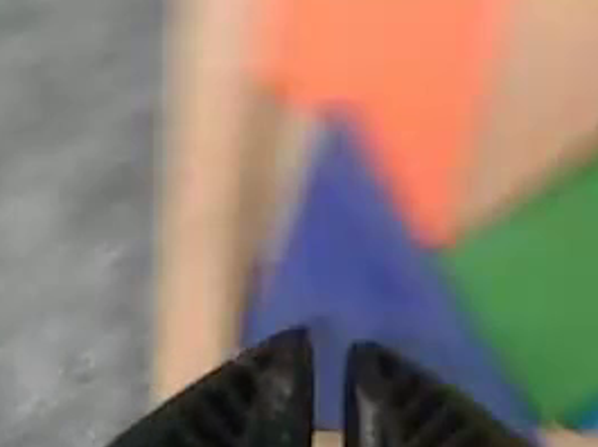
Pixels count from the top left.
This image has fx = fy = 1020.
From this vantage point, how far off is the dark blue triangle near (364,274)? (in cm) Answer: That's 13.6 cm.
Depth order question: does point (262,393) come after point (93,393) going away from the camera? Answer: no
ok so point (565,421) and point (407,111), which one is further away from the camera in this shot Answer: Farther: point (565,421)
